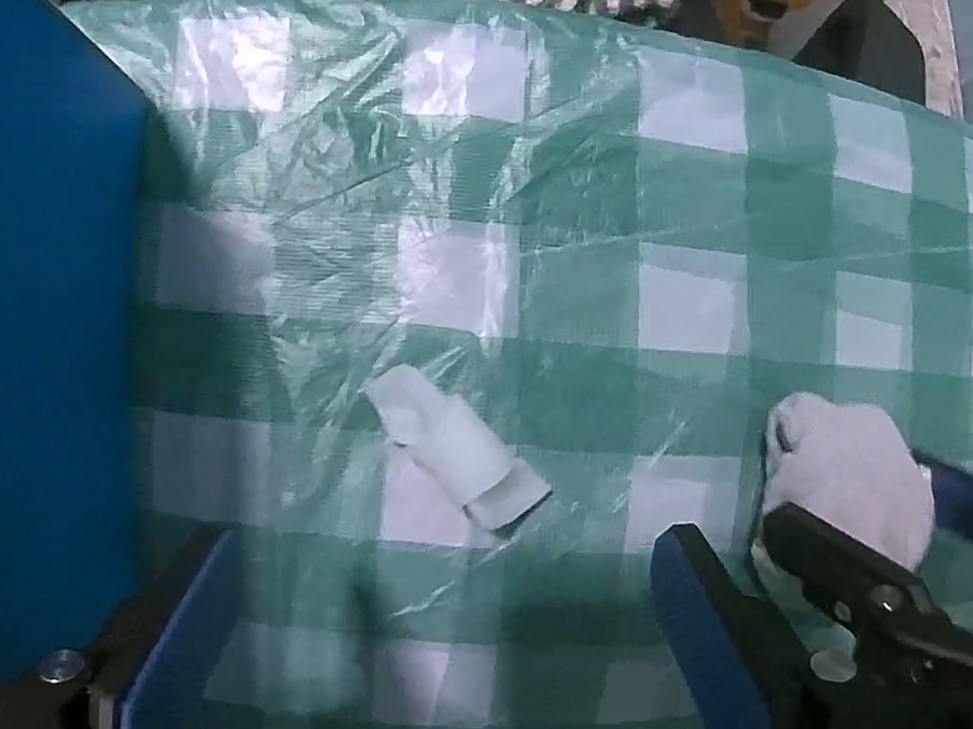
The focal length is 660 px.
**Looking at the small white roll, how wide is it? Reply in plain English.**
The small white roll: about 21 mm.

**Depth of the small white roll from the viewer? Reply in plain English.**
The camera is 166 mm from the small white roll.

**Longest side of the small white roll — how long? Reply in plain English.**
56 mm, roughly.

